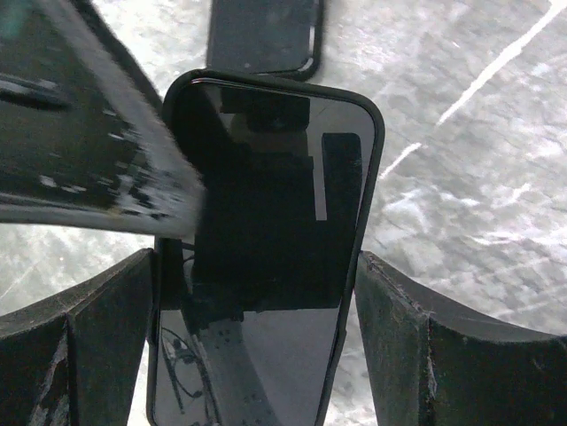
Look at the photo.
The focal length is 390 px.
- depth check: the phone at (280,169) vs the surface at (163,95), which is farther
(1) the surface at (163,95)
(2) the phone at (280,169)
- (1) the surface at (163,95)
